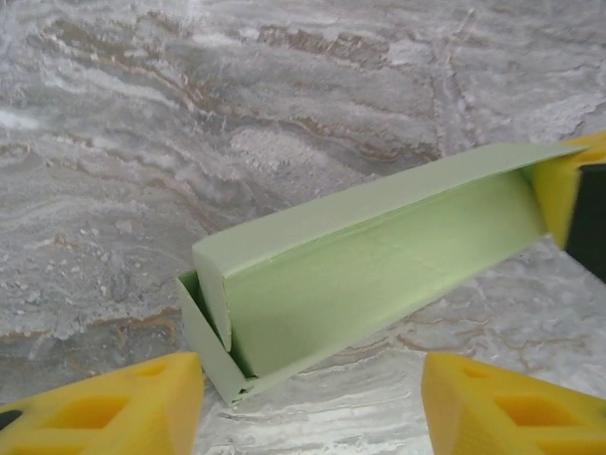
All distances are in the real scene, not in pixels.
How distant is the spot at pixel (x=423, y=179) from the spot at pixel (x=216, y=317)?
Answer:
It comes to 8.4 cm.
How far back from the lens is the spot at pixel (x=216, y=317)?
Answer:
The depth is 11.4 cm.
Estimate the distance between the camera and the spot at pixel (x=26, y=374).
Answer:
Somewhere near 18.6 cm.
